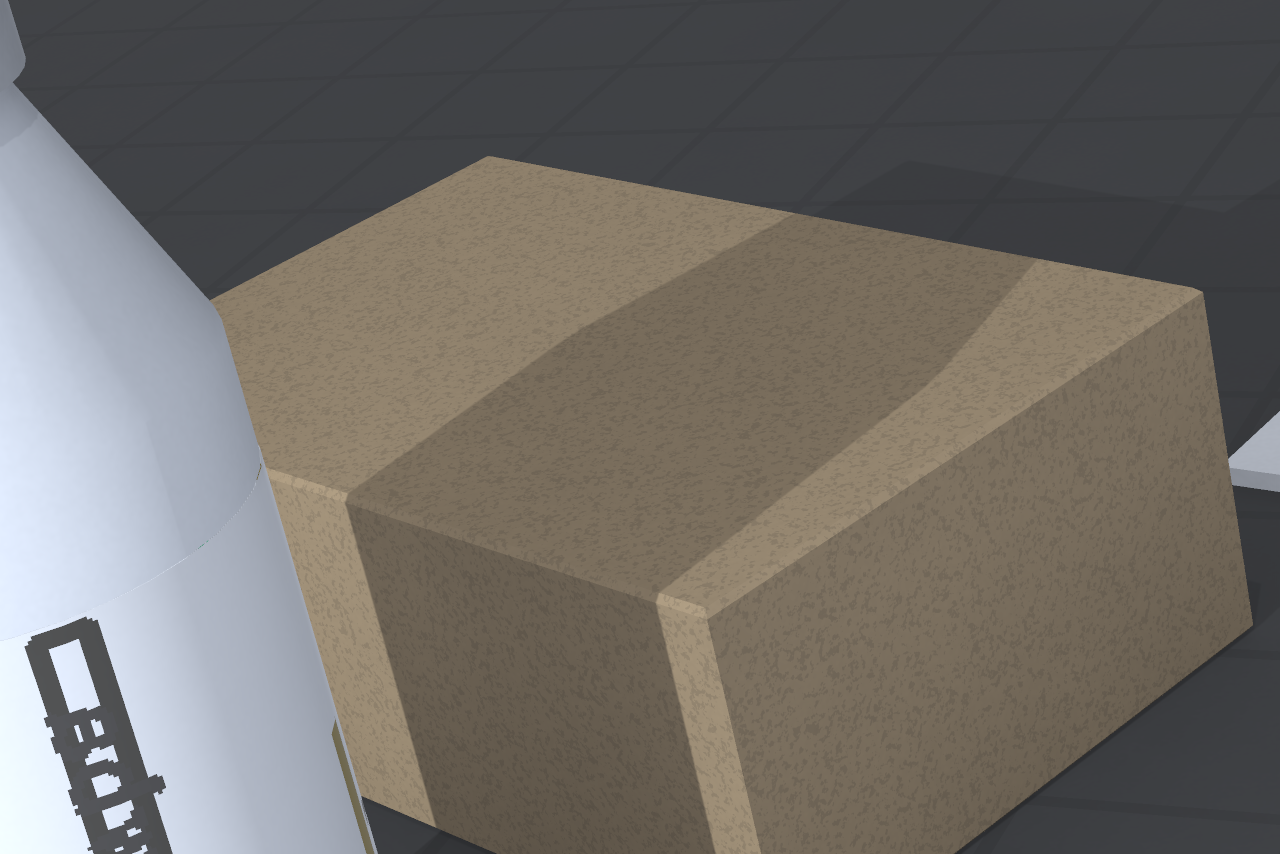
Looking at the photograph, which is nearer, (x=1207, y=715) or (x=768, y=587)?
(x=768, y=587)

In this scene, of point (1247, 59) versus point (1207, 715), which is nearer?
point (1207, 715)

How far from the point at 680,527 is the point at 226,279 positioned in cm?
25.0

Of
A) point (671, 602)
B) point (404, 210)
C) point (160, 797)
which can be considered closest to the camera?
point (160, 797)

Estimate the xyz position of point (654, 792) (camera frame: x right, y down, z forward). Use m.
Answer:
(0.002, 0.040, 0.361)

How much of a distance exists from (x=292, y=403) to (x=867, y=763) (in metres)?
0.095

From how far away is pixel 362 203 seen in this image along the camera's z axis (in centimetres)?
61.2

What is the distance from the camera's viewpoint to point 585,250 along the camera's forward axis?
0.437m

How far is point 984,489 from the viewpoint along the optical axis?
36.5 cm

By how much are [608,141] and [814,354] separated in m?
0.230

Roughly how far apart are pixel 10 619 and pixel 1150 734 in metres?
0.156

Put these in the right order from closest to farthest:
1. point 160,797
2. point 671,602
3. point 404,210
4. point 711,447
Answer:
point 160,797
point 671,602
point 711,447
point 404,210

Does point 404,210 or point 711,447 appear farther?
point 404,210

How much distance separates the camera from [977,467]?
0.364m

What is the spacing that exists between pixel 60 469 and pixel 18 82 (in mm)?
464

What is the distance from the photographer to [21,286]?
0.284 meters

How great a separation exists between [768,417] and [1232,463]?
0.296ft

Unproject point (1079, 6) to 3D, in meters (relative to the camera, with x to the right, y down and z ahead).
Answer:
(0.084, -0.081, 0.627)

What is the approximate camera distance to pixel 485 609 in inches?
14.59

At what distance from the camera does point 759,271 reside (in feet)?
1.370

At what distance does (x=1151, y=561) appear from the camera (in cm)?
38.8

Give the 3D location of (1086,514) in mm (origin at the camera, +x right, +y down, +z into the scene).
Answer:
(52, 10, 378)

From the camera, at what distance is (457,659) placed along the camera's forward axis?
0.380 m
